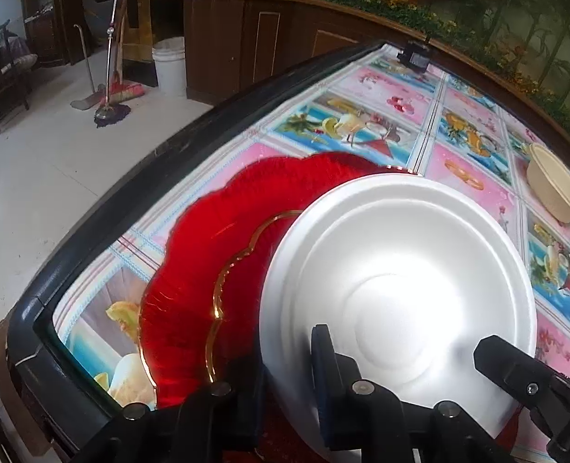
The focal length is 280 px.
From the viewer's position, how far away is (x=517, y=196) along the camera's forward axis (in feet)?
0.888

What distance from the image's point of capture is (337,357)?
0.090 m

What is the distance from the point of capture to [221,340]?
0.379 feet

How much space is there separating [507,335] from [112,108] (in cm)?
203.5

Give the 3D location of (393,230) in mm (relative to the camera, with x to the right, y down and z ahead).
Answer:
(53, -1, 134)

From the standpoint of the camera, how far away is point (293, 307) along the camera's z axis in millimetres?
108

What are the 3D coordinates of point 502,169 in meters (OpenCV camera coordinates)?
(0.297, -0.094, 0.301)

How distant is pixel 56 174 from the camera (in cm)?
117.8

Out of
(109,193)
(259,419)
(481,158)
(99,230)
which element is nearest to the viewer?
(259,419)

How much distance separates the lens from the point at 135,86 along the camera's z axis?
1.684 meters

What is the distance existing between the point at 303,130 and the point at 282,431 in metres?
0.244

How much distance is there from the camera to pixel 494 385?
94 millimetres

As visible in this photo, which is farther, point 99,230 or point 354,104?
point 354,104

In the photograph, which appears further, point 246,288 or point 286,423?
point 246,288

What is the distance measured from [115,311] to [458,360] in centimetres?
19.2

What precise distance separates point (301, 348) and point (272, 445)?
4.1 centimetres

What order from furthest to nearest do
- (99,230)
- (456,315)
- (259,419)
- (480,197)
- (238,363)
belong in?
(480,197) → (99,230) → (456,315) → (238,363) → (259,419)

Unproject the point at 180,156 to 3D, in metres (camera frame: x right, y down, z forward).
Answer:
(-0.086, -0.064, 0.220)

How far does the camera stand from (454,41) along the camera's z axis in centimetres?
89.5

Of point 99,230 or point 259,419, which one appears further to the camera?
point 99,230

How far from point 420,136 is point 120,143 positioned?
5.073ft

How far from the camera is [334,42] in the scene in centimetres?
114.5

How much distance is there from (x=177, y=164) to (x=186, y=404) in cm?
18.8
